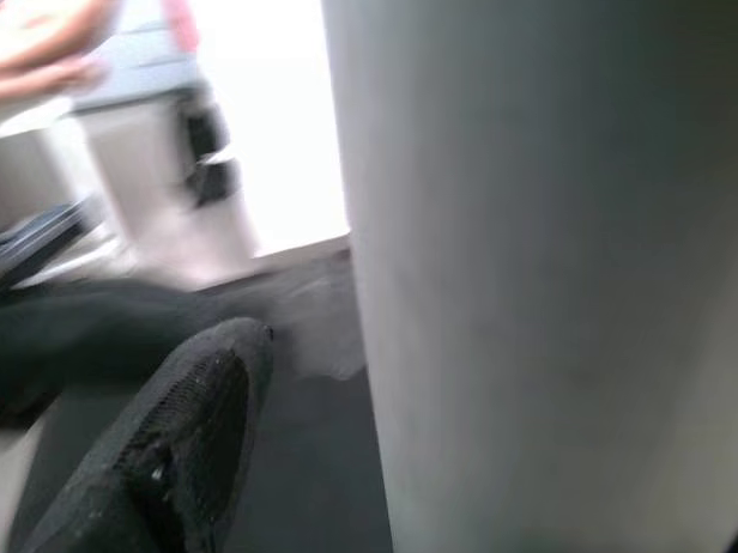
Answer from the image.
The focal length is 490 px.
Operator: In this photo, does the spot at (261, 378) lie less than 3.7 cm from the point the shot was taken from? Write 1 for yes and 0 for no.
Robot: 0
